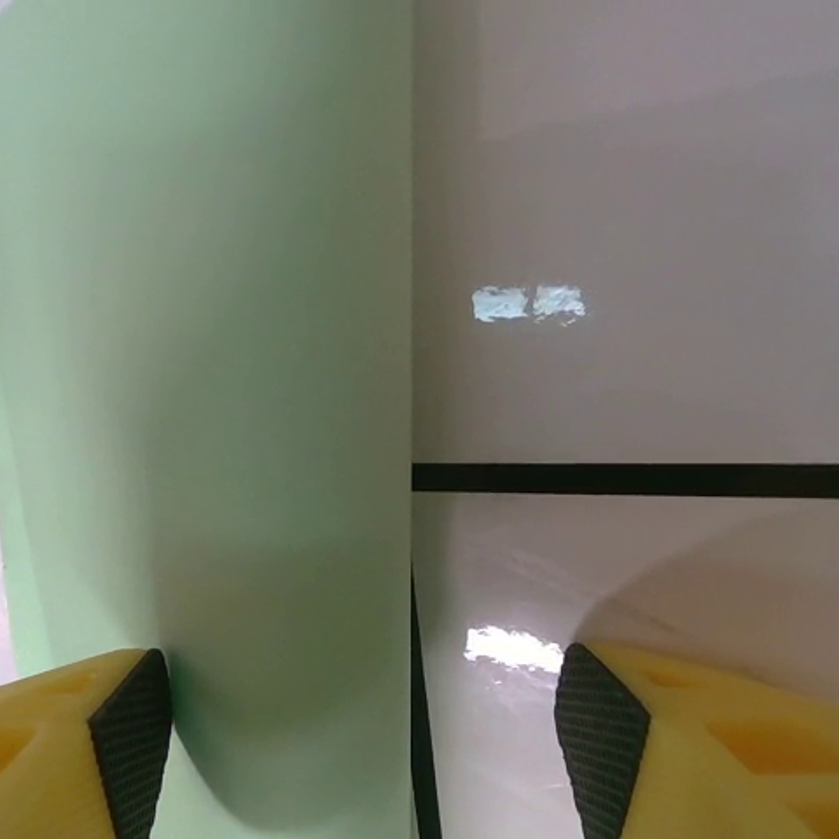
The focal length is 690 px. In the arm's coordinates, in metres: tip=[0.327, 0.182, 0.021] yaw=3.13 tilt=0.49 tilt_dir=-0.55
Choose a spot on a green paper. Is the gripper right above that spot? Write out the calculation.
Green paper: at (179, 173)
Where the gripper would land: (399, 638)
Offset right in the picture ~ -0.032 m
Offset up in the picture ~ 0.068 m
Picture right, in the arm's axes = (cos(yaw), sin(yaw)) = (cos(3.13), sin(3.13)) = (-1.000, 0.012)
Picture up, in the arm's axes = (-sin(yaw), cos(yaw)) = (-0.012, -1.000)
Move = offset right * picture right + offset up * picture up = -0.032 * (-1.000, 0.012) + 0.068 * (-0.012, -1.000) = (0.031, -0.068) m
New position = tip + move = (0.327, 0.182) + (0.031, -0.068) = (0.358, 0.114) m
Length of the move = sqrt(0.031**2 + (-0.068)**2) = 0.075 m
Lined up (within 0.02 m)? 0.075 >= 0.02, so no
